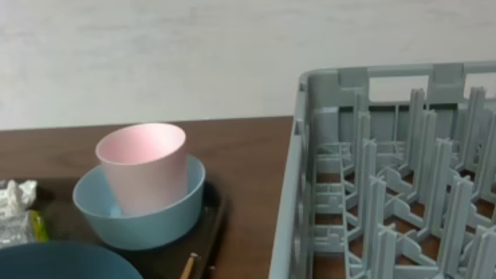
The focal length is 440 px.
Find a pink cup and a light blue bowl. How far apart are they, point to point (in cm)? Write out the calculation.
Pink cup: at (149, 189), depth ≈ 35.5 cm
Light blue bowl: at (146, 231), depth ≈ 36.1 cm
Offset in the image plane ≈ 3.5 cm
Depth offset = 36.1 - 35.5 = 0.6 cm
Straight-line distance = sqrt(offset in the image plane^2 + depth offset^2) = sqrt(3.5^2 + 0.6^2) = 3.6 cm
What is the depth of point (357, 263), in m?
0.33
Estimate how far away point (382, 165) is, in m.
0.46
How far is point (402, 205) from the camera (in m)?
0.37
